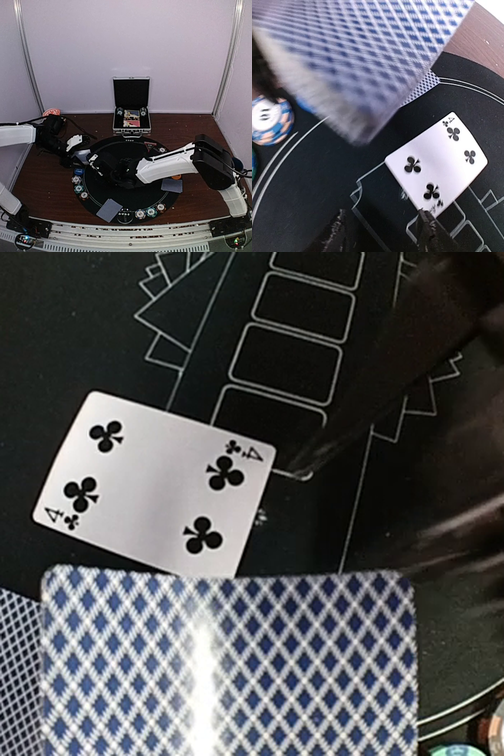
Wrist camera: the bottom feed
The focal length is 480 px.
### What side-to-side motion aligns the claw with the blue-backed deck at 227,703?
left by 0.1 in

